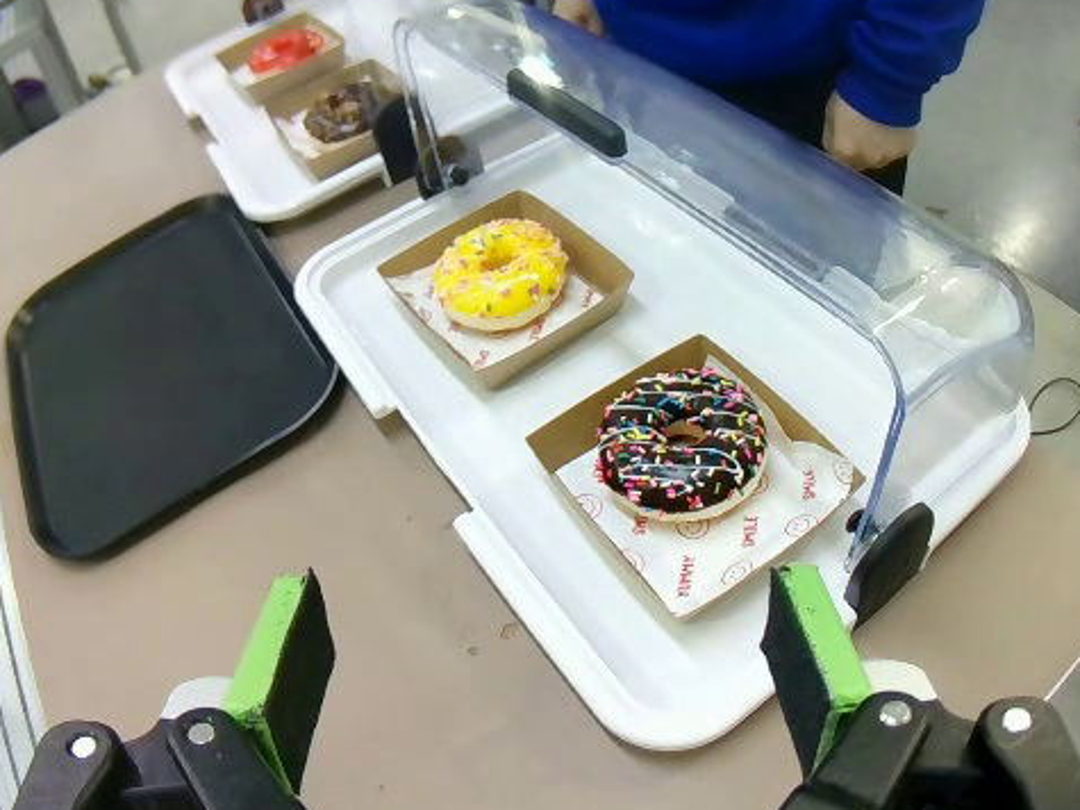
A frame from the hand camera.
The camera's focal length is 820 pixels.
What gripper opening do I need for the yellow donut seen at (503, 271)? 90 millimeters
